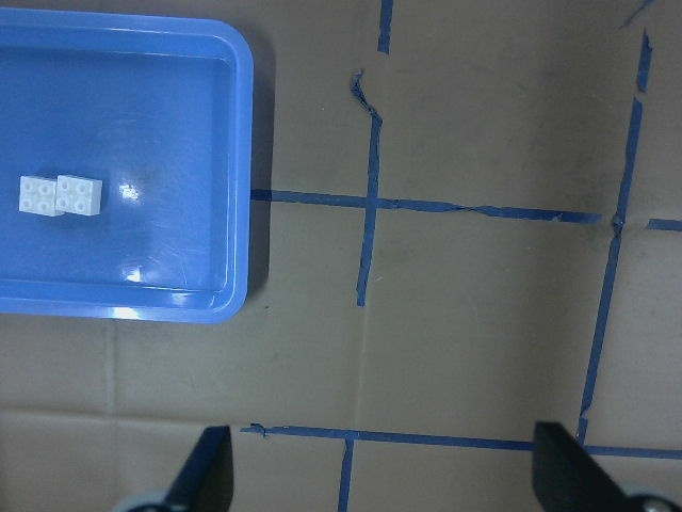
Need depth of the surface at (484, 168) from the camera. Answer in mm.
460

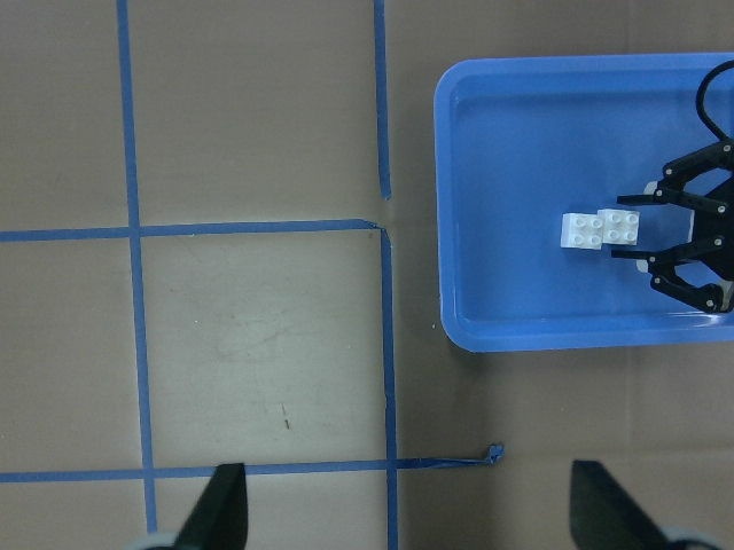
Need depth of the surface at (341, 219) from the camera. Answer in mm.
513

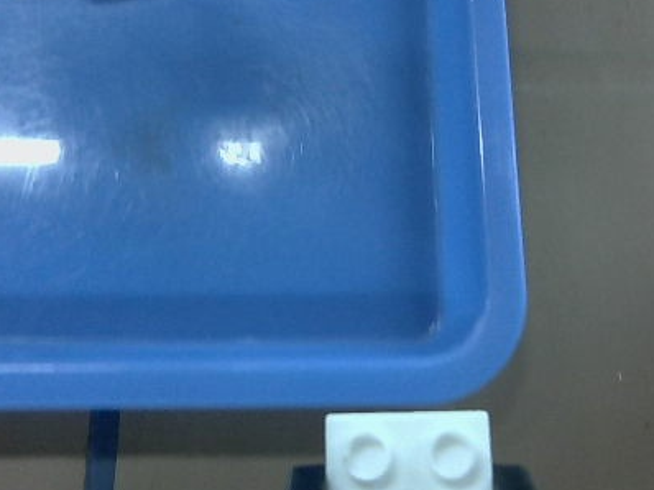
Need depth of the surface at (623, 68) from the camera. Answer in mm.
304

